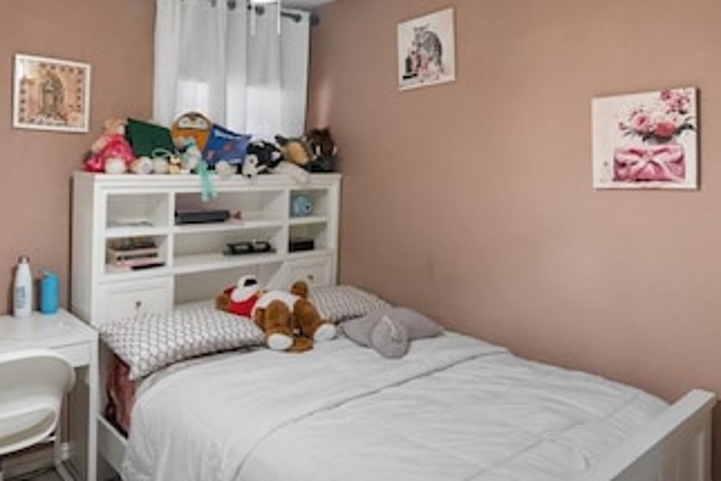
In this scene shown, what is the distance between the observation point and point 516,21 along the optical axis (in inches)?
103

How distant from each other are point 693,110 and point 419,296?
1.55 meters

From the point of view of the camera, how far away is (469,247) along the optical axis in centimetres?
294

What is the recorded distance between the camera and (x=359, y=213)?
3489 millimetres

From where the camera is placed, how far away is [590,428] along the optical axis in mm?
1999

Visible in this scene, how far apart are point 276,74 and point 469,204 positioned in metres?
1.43

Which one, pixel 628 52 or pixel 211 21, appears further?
pixel 211 21

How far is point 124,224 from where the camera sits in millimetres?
2894

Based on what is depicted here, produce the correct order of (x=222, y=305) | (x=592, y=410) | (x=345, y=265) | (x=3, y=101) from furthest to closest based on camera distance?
(x=345, y=265) → (x=222, y=305) → (x=3, y=101) → (x=592, y=410)

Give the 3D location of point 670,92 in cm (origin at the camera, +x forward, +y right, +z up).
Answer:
(220, 112, 55)

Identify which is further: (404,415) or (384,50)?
(384,50)

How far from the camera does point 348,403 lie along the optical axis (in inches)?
82.4

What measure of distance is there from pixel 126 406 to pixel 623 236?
2.15 meters

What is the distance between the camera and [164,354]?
7.71 ft

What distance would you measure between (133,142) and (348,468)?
1.93m

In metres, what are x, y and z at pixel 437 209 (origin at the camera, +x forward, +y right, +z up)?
(3.06, 0.38, 0.18)

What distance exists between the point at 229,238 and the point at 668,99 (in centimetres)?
233

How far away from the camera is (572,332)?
261 centimetres

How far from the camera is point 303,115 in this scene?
11.9 ft

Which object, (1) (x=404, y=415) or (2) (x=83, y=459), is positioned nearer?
(1) (x=404, y=415)

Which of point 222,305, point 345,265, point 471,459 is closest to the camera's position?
point 471,459

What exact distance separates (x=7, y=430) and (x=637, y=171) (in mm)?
2462

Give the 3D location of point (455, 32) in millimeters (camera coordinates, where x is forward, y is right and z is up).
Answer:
(2860, 460, 1043)
